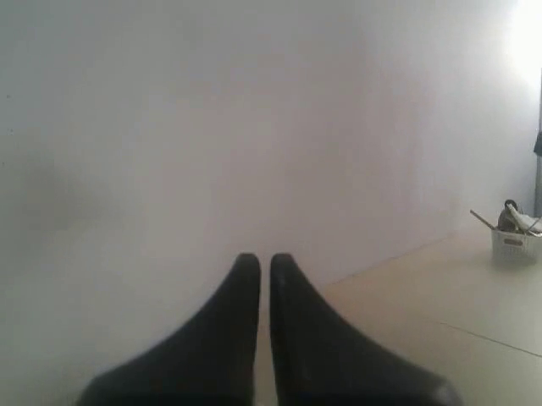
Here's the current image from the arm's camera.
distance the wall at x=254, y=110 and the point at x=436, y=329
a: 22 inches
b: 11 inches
a
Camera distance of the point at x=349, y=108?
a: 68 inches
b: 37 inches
b
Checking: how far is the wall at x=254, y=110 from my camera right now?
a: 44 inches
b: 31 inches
b
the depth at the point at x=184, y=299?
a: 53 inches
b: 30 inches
b
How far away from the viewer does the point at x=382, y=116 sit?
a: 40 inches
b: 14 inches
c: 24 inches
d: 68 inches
a
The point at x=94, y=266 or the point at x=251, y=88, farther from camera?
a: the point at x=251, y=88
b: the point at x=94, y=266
a
